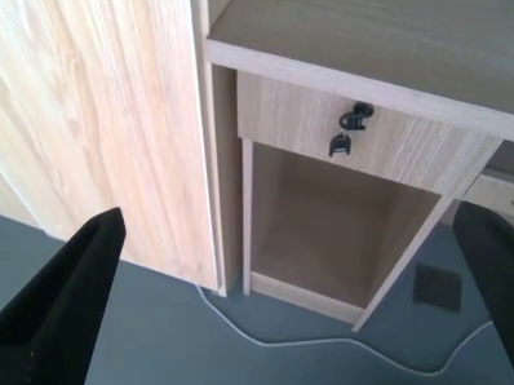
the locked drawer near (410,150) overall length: 29.2 centimetres.
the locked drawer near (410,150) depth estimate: 48.9 centimetres.
